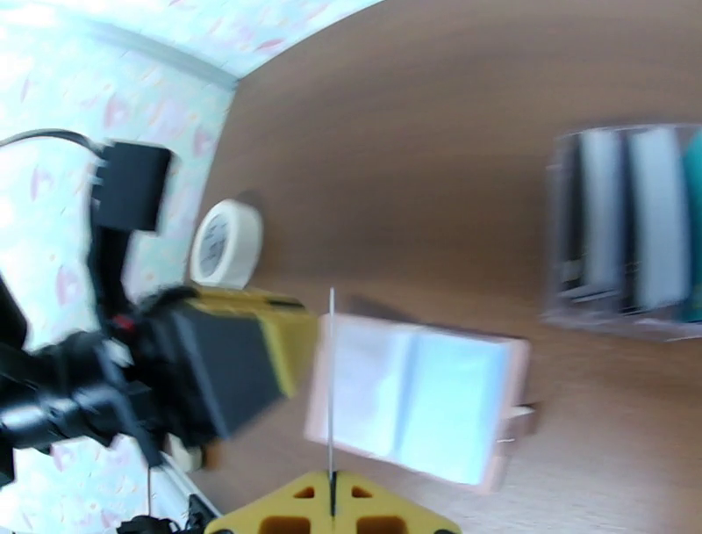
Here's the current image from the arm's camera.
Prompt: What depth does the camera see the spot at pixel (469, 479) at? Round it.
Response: Approximately 22 centimetres.

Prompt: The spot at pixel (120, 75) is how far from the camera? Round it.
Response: Approximately 49 centimetres.

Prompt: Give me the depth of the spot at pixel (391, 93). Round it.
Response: Approximately 33 centimetres.

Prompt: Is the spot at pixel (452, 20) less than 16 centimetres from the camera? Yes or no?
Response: No.

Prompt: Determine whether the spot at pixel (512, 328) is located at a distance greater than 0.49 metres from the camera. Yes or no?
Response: No.

